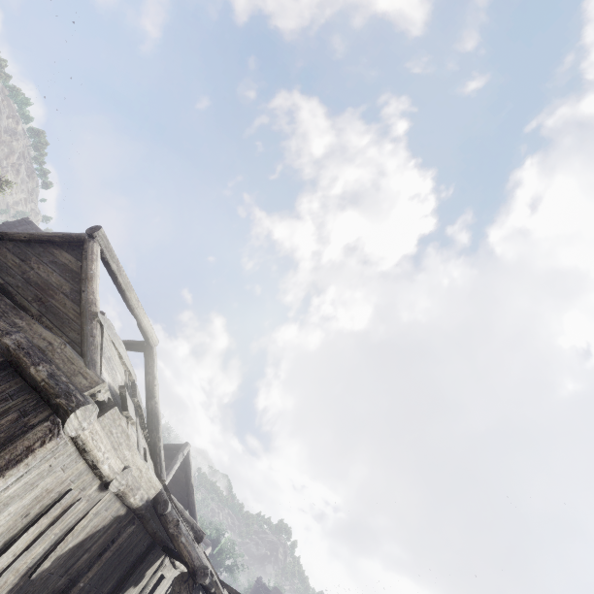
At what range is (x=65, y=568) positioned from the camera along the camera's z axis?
6.59 meters

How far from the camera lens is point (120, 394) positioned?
6.38 m

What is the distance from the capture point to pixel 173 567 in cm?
1239

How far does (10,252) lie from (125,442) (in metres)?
6.26

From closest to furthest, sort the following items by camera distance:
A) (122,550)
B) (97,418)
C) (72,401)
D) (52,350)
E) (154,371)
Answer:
(72,401), (97,418), (52,350), (122,550), (154,371)

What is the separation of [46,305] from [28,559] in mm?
4905

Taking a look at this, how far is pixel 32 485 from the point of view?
5.02 metres

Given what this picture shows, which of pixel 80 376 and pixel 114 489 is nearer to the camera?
pixel 80 376

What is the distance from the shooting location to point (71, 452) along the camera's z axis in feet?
17.9

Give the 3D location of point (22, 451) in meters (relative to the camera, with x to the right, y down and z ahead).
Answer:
(-4.05, 2.28, 4.50)

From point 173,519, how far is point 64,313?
606 cm

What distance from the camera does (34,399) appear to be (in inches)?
206

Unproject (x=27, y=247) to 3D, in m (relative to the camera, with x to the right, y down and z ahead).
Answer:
(-7.57, -1.39, 8.60)

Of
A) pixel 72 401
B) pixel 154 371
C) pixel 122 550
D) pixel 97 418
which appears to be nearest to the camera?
pixel 72 401

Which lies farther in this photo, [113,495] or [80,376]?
[113,495]

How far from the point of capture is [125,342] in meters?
12.0

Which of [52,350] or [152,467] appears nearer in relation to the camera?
[52,350]

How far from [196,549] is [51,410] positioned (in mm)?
5569

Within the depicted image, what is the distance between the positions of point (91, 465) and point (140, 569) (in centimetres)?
654

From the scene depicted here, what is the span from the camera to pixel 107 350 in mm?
6757

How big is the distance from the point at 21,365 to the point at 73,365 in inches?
31.3

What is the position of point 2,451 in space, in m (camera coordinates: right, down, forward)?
(-4.32, 2.27, 4.46)

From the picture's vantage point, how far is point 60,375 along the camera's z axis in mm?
5628
